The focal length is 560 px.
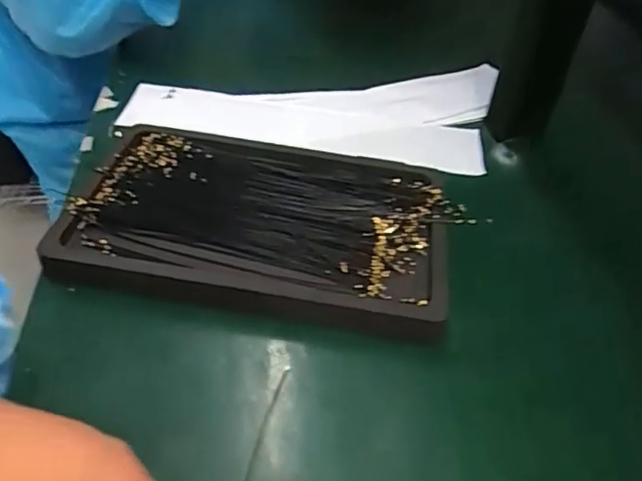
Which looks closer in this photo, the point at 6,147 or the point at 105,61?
the point at 105,61

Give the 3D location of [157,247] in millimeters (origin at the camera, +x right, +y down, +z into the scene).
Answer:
(-105, 4, 360)

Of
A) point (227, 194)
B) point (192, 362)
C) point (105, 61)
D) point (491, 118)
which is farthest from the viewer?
point (105, 61)

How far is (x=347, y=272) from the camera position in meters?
0.35

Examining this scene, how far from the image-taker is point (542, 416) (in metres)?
0.56

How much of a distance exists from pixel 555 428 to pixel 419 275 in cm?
31.4

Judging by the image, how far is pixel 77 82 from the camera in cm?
72.6

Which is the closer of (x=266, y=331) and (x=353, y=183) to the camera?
(x=266, y=331)

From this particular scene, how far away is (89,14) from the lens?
51.6 cm

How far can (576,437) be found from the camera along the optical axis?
554mm

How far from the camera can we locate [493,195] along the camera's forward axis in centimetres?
46.5

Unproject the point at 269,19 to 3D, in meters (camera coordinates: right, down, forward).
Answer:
(-0.084, -0.360, 0.910)

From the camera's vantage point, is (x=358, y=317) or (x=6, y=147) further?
(x=6, y=147)

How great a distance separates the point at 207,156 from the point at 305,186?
0.08 m

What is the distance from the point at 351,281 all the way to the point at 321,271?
2.0cm

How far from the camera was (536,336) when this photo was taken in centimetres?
54.0

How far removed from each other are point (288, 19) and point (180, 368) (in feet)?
2.41

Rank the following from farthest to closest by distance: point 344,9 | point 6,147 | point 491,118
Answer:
point 6,147
point 344,9
point 491,118

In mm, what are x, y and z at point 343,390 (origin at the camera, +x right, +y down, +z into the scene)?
(23, 150, 560)

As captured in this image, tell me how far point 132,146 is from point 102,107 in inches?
4.44

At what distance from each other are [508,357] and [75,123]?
25.22 inches

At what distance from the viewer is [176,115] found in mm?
523

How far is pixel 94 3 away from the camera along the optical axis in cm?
52.3
